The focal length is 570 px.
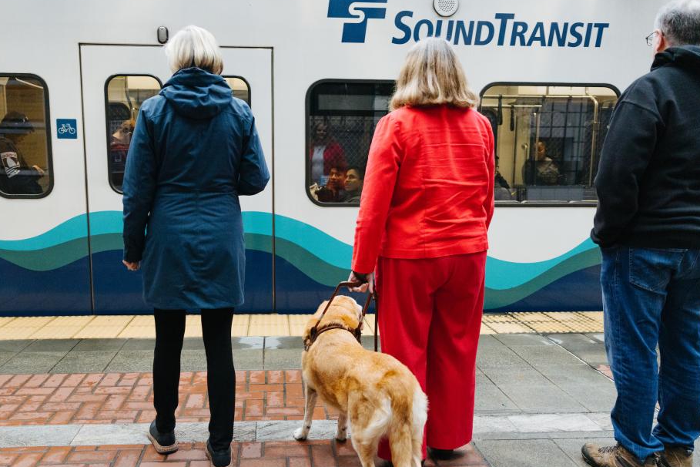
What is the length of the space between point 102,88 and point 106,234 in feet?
4.13

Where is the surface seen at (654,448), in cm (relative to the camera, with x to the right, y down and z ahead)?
(141, 100, 266)

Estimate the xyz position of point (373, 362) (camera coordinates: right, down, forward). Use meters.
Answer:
(0.10, 0.55, 2.43)

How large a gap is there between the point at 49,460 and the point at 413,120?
7.86 ft

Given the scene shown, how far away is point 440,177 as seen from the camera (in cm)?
261

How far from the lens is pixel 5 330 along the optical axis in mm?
4778

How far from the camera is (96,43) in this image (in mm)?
4808

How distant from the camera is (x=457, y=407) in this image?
281 centimetres

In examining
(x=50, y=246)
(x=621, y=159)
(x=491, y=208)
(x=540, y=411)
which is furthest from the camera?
(x=50, y=246)

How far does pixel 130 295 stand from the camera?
5.16 m

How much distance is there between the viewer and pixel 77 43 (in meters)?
4.79

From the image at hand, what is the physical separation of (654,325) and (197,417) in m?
2.45

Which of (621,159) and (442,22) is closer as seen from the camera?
(621,159)

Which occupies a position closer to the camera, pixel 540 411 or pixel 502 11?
pixel 540 411

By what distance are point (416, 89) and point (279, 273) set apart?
2.98m

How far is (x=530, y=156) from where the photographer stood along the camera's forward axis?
17.9ft

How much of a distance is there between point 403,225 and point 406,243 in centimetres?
9

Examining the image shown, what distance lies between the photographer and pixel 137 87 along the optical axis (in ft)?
16.1

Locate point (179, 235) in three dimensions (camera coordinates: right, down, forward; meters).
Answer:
(-0.76, 0.01, 2.56)

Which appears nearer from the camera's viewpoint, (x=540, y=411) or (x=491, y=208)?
(x=491, y=208)

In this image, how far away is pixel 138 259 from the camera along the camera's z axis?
268 centimetres

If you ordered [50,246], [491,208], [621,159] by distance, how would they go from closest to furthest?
1. [621,159]
2. [491,208]
3. [50,246]

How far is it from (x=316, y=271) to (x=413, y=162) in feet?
9.24
